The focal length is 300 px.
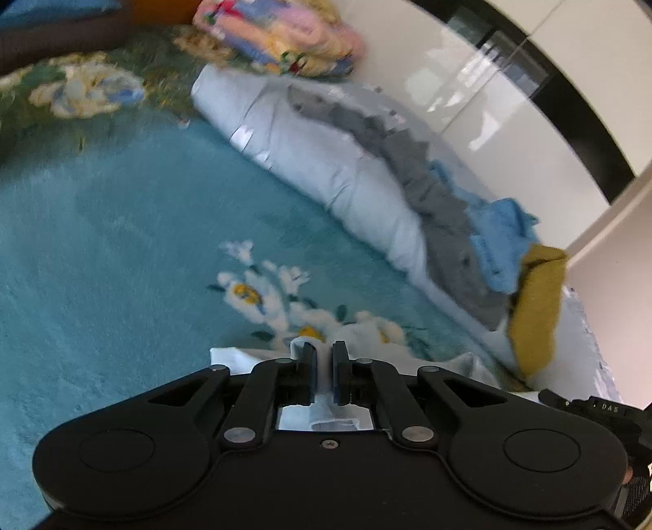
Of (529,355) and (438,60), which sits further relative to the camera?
(438,60)

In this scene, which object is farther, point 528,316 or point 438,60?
point 438,60

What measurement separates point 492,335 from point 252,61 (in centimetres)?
86.0

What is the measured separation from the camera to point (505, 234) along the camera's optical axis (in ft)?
1.450

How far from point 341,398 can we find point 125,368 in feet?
0.475

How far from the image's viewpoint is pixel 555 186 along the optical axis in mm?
1323

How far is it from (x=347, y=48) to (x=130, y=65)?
0.747m

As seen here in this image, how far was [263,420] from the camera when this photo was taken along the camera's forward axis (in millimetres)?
65

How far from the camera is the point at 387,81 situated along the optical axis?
1353mm

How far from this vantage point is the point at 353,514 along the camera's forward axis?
39 mm

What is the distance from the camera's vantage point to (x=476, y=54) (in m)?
1.119

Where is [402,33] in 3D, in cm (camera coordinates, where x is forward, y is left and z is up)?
(118.0, -36.7, 122.6)

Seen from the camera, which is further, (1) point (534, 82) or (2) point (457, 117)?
(1) point (534, 82)

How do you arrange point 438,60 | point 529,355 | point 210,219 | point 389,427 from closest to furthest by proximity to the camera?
point 389,427 → point 210,219 → point 529,355 → point 438,60

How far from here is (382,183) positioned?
393mm

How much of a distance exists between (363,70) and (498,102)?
73.4 centimetres

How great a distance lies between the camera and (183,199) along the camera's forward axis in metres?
0.271

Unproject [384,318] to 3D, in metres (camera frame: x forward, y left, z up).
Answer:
(0.328, -0.059, -0.051)

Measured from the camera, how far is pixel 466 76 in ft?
3.960

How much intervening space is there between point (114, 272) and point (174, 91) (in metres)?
0.368

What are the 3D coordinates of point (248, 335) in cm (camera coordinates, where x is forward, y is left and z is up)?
(22.8, 6.4, -5.0)

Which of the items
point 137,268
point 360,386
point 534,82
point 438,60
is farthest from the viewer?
point 534,82

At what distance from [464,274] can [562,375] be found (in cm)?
33.6
